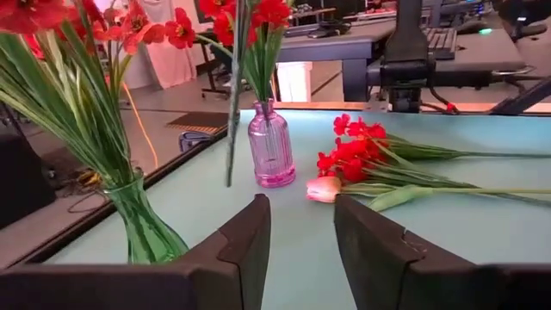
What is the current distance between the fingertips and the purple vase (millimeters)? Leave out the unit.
297

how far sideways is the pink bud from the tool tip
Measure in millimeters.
right by 48

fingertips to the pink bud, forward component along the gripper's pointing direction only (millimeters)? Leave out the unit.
232

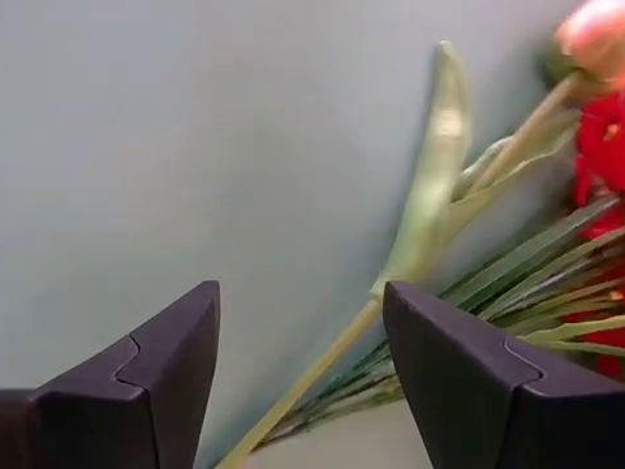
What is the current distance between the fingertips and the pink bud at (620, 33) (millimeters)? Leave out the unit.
148

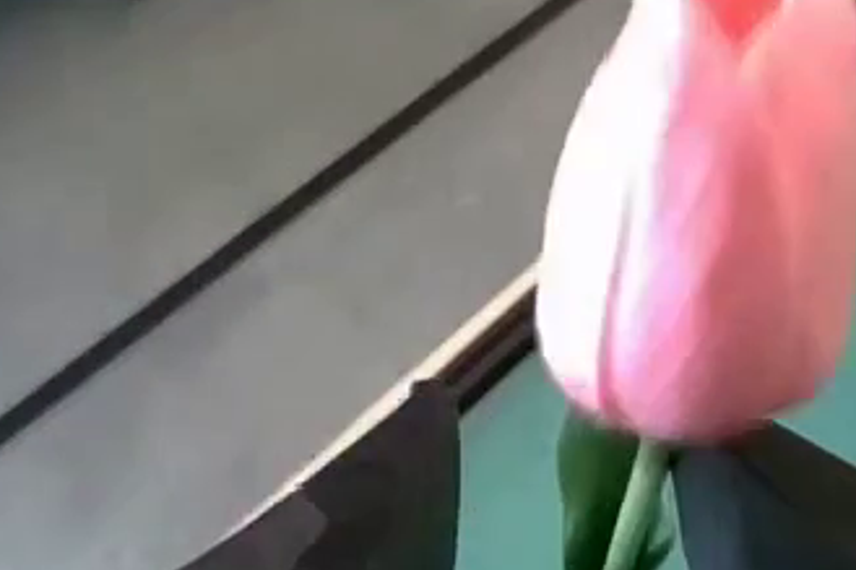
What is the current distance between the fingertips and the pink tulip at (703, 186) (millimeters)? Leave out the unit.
45

